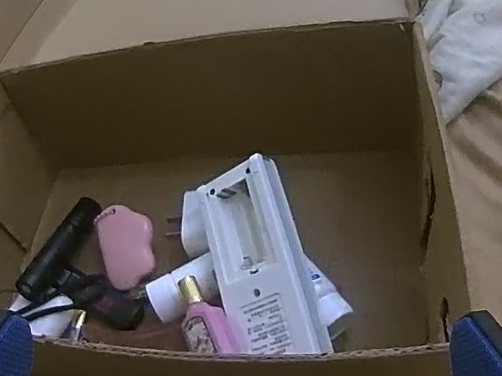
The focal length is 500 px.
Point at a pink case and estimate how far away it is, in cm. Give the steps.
Pixel: (128, 244)
Endpoints: (119, 204), (136, 286)
Size in the image = sqrt((136 - 119)^2 + (286 - 204)^2) = 84 px
True size ≈ 5.4 cm
Distance from the camera = focal length * true size / size in the image = 500 * 5.4 / 84 = 32.1 cm
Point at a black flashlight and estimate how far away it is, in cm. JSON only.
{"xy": [58, 248], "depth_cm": 30.7}
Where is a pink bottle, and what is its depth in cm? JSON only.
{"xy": [205, 317], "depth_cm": 24.2}
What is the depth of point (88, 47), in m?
0.309
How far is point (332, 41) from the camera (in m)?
0.275
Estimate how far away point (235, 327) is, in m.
0.245
